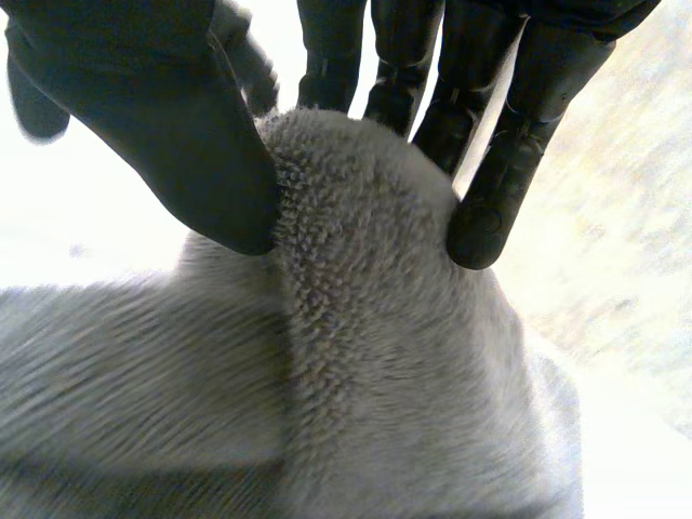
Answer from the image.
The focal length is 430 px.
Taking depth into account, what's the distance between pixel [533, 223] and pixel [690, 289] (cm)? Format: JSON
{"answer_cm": 21.4}

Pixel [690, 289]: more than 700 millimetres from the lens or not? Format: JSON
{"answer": false}

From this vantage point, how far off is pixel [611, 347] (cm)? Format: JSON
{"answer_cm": 53.5}

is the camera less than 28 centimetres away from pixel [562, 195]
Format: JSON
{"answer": false}

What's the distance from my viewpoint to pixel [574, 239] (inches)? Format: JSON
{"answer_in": 23.4}

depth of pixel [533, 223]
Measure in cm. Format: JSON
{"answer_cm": 64.6}

